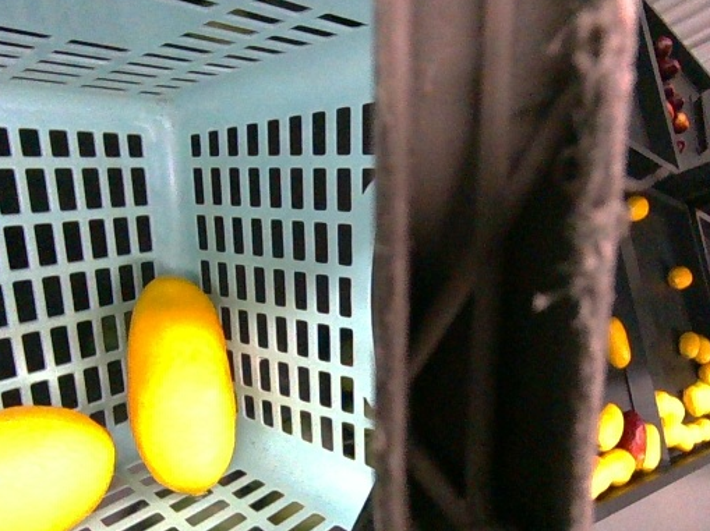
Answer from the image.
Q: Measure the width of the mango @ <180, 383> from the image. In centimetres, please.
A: 5.2
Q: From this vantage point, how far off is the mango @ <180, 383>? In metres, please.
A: 0.275
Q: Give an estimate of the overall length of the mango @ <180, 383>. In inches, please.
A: 4.5
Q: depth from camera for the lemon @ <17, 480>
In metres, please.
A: 0.234
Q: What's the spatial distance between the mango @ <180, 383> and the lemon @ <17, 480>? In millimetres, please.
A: 77
